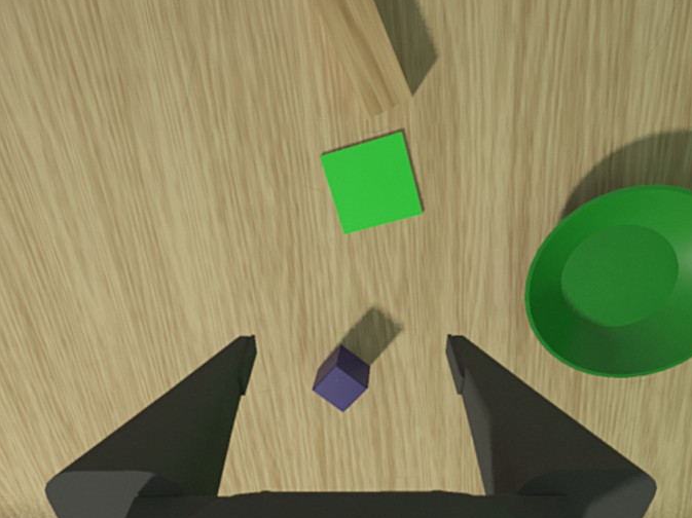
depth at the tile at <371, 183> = 30.6 cm
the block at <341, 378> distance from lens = 32.8 cm
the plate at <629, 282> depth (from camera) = 30.6 cm
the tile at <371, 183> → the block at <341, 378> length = 14.8 cm
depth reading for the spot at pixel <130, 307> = 36.6 cm
